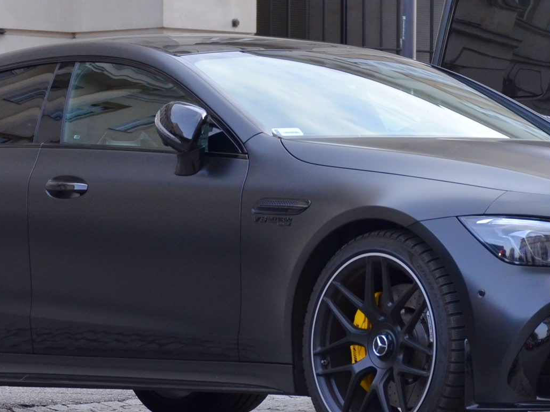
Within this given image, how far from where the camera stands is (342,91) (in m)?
7.23

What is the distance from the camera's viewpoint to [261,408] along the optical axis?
8.76 m

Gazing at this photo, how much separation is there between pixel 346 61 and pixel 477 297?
170 centimetres

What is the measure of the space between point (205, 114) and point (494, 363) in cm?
137

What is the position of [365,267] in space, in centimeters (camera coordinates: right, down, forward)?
(28, 19, 639)

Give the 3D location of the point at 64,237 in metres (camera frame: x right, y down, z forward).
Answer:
(-0.72, 0.11, 7.16)

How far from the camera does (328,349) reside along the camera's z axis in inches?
254

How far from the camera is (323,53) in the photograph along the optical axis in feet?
25.0

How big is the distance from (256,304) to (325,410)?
17.0 inches

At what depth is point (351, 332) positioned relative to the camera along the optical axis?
21.0ft

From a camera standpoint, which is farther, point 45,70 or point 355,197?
point 45,70

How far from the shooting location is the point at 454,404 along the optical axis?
6153 millimetres

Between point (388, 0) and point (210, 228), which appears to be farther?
point (388, 0)

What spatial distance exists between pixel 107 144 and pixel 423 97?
1125mm

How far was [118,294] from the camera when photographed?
23.0 feet

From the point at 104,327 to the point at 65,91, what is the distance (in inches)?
36.4

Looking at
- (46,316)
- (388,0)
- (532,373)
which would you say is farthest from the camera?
(388,0)

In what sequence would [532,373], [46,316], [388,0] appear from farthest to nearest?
[388,0] > [46,316] > [532,373]

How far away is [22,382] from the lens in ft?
23.9

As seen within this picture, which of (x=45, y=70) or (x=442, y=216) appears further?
(x=45, y=70)

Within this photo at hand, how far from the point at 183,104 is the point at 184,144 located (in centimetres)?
13

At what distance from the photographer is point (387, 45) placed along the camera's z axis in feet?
79.0

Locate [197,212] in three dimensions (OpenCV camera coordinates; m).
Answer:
(-0.25, 0.02, 6.82)
